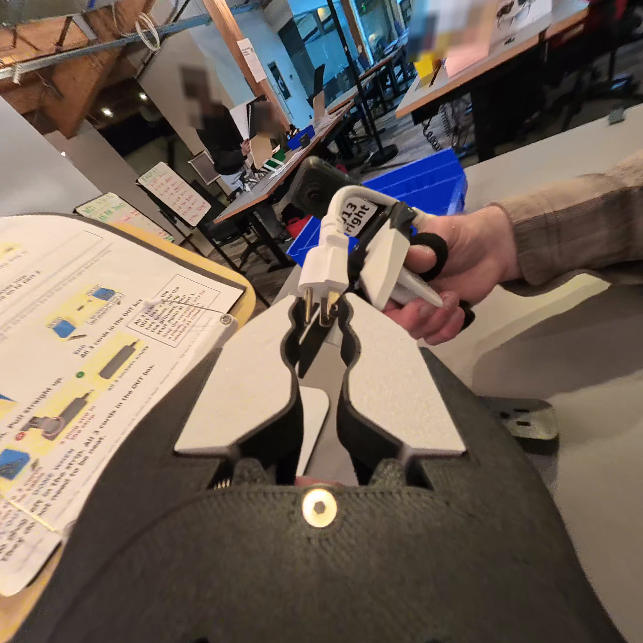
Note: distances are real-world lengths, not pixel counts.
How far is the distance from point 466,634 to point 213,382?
7.1cm

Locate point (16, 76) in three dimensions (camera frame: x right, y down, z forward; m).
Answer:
(-3.457, -2.781, 3.062)

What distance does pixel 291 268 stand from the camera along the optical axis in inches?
107.32

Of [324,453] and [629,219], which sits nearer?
[629,219]

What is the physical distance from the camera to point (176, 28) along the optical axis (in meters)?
4.568

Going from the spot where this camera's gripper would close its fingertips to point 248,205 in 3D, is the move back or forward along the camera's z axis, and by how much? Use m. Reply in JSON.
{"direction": "forward", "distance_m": 2.116}

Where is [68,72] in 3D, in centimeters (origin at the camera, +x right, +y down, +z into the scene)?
(-416.7, -410.1, 443.7)

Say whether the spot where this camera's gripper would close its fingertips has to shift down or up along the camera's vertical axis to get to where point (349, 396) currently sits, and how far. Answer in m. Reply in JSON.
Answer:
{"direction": "down", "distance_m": 0.032}

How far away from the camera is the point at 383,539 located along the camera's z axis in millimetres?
45

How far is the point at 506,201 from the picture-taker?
23.1 cm

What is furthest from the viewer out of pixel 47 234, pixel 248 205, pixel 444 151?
pixel 248 205

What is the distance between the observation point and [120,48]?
4.111 m

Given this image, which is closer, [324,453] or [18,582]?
[18,582]

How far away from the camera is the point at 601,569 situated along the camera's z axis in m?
0.173

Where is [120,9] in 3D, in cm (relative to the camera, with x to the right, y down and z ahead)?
(-266.5, -413.2, 356.9)

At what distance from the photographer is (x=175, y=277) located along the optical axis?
32.1 cm

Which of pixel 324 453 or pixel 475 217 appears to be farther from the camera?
pixel 324 453

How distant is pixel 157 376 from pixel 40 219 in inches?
11.36

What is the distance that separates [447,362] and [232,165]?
2.748 metres

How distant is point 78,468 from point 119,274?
7.73 inches

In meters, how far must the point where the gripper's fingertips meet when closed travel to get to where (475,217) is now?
0.163

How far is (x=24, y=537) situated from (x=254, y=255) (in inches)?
144.24

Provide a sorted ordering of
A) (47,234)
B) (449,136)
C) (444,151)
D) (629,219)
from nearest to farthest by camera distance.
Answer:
1. (629,219)
2. (47,234)
3. (444,151)
4. (449,136)

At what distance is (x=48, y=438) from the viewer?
21.9cm

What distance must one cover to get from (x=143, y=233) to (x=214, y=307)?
5.82 inches

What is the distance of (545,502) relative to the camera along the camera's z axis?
0.053 m

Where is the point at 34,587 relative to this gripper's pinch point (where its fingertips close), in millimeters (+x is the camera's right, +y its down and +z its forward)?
(-192, 189, 38)
